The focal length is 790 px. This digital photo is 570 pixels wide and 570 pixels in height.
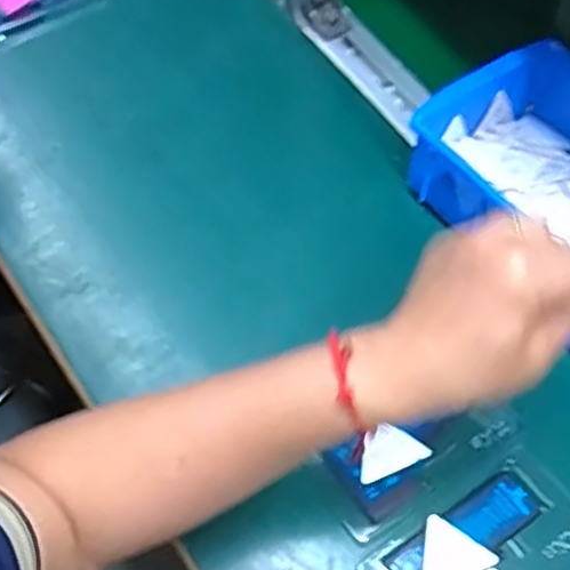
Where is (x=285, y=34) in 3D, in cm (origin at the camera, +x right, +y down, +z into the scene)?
(0.0, -20.1, 68.4)

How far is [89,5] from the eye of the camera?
2.232 feet

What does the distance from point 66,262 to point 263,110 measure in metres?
0.210

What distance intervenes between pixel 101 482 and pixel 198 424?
0.057m

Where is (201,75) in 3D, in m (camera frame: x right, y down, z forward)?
(-0.065, -0.161, 0.655)

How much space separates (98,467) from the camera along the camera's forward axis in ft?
1.262

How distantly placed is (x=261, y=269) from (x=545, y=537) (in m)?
0.277

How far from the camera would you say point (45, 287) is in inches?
21.14

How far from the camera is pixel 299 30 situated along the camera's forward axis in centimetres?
67.3

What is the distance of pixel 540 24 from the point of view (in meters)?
0.888

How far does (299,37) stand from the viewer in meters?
0.685

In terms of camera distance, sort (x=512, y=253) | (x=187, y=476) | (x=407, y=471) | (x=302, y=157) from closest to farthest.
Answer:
(x=512, y=253)
(x=187, y=476)
(x=407, y=471)
(x=302, y=157)

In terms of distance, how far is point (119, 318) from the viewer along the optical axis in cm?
53.8

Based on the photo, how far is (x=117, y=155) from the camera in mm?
614

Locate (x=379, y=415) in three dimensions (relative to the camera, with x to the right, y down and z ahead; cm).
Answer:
(4.5, 6.1, 36.4)

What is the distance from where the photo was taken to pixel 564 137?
587 millimetres

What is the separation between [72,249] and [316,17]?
268 mm

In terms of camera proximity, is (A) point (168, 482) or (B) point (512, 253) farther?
(A) point (168, 482)

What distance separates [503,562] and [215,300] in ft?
0.872

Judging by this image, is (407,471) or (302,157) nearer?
(407,471)

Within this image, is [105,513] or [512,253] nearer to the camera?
[512,253]

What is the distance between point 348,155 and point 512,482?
0.302 metres

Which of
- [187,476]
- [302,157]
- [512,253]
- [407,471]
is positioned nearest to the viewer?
[512,253]
